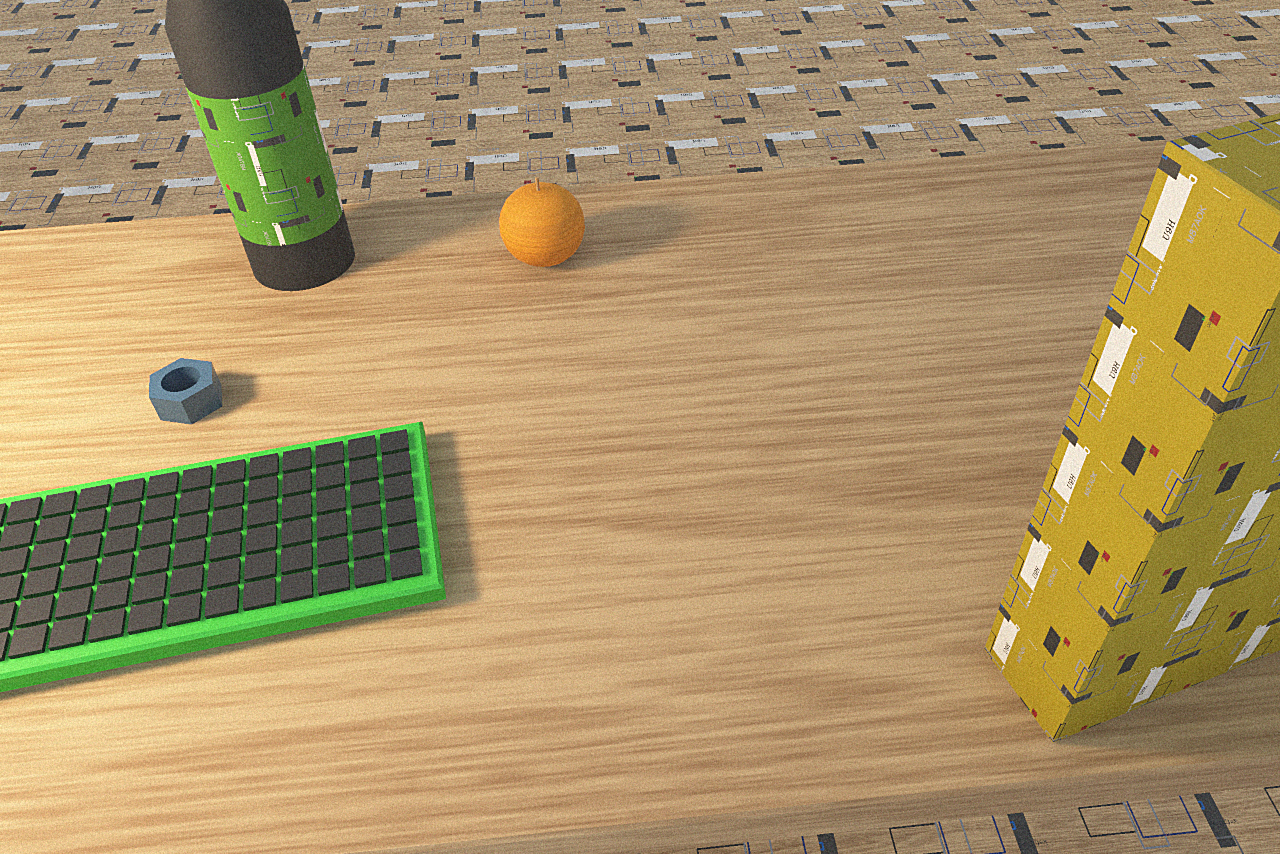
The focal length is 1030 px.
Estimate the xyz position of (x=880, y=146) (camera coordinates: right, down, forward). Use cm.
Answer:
(50.5, -58.9, 215.9)

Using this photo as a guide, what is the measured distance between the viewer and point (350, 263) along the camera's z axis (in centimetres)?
77.1

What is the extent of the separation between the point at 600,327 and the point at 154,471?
0.967ft

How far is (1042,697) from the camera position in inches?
18.77

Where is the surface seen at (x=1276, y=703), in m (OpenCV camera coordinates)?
(0.304, 0.132, 0.491)

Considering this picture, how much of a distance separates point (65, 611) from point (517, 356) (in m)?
0.30

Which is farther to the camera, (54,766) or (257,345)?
(257,345)

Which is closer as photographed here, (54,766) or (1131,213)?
(54,766)

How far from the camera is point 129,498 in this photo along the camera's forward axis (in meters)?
0.59

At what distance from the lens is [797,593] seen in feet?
1.79

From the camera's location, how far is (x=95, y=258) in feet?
2.59

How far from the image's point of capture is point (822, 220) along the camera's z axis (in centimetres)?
79.5

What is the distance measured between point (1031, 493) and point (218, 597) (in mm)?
450

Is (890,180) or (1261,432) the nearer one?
(1261,432)

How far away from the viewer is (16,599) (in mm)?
540

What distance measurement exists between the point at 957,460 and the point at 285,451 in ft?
1.31

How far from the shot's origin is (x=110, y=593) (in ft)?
1.77
